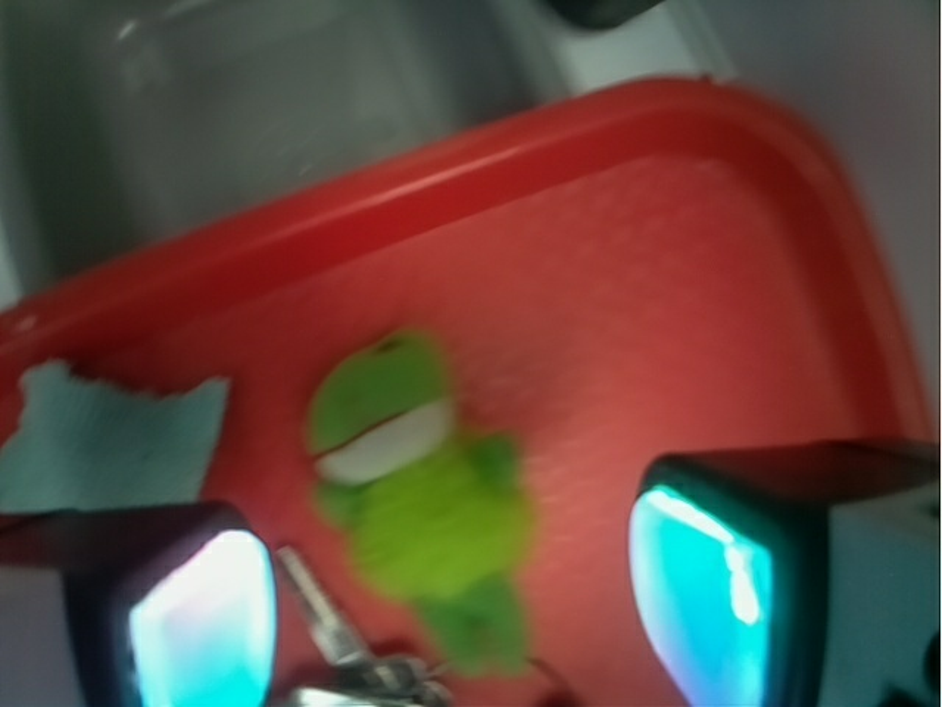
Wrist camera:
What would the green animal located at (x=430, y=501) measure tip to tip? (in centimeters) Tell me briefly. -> 8.9 cm, roughly.
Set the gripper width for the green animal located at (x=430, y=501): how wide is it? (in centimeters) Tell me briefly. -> 5.5 cm
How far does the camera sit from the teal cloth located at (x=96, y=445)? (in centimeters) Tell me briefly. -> Depth: 12.7 cm.
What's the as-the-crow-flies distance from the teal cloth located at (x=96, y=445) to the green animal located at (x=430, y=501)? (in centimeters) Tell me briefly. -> About 9.3 cm apart.
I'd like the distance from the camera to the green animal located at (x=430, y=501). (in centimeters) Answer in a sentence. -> That's 13.6 cm.
